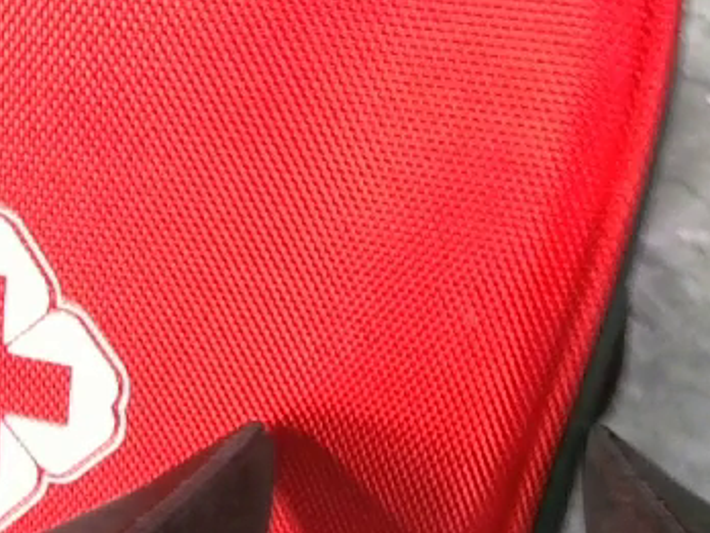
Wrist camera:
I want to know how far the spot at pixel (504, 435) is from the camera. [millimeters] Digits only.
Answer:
135
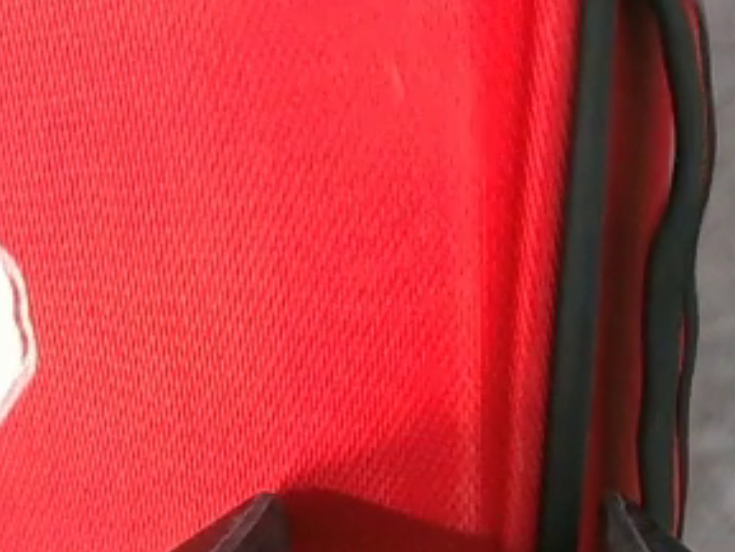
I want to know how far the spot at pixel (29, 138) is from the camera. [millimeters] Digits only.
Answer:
159
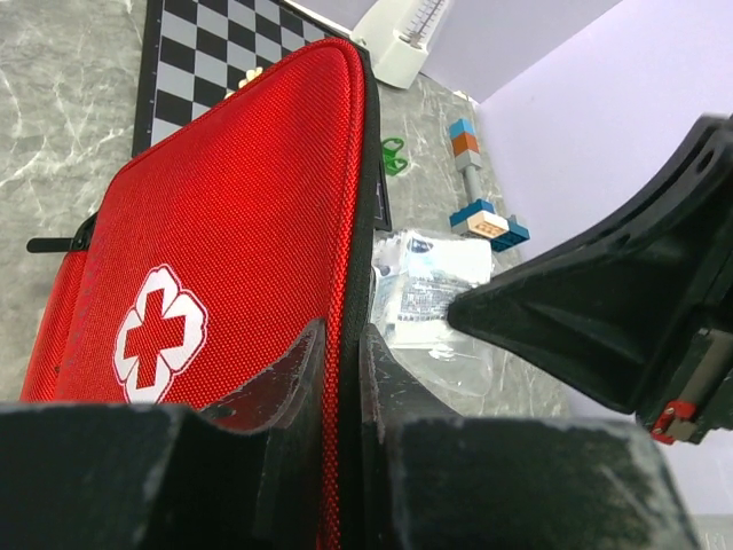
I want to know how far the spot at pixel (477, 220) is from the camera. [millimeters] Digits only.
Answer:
691
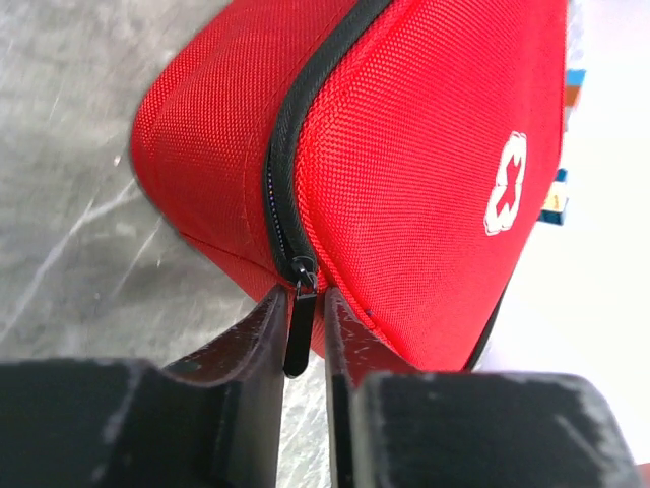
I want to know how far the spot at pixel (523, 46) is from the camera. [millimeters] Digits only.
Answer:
196
